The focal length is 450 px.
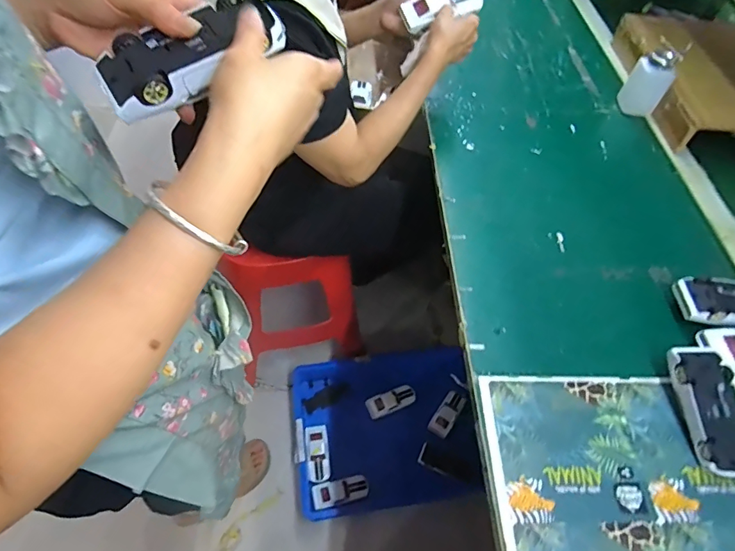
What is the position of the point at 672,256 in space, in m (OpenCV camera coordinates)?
(0.429, -0.027, 0.635)

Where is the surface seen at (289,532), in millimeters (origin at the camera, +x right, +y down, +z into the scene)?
(-179, 594, 1045)

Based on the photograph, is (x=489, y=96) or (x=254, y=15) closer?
(x=254, y=15)

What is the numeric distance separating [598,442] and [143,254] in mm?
473

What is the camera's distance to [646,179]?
0.73m

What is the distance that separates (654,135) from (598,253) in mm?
328

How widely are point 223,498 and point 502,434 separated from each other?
35.0cm

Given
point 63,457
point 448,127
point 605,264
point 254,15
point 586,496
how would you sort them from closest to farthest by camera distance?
point 63,457 < point 254,15 < point 586,496 < point 605,264 < point 448,127

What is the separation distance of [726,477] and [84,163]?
638 mm

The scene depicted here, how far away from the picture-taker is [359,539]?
41.81 inches

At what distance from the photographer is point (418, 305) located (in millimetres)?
1418

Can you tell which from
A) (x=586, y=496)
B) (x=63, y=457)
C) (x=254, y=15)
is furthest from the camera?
(x=586, y=496)

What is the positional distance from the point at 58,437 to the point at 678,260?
2.371 ft

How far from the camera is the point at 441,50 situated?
66.8cm

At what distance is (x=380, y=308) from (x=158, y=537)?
79.1 centimetres

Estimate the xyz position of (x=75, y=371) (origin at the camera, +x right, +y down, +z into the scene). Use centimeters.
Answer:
(-13.2, 4.3, 20.4)

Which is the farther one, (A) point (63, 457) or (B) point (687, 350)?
(B) point (687, 350)

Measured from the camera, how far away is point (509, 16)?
3.323 feet

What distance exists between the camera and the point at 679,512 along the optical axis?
44.1 centimetres

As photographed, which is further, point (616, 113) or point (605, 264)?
point (616, 113)

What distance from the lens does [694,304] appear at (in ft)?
1.79

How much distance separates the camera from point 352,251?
3.098 feet

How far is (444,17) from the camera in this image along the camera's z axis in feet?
2.22
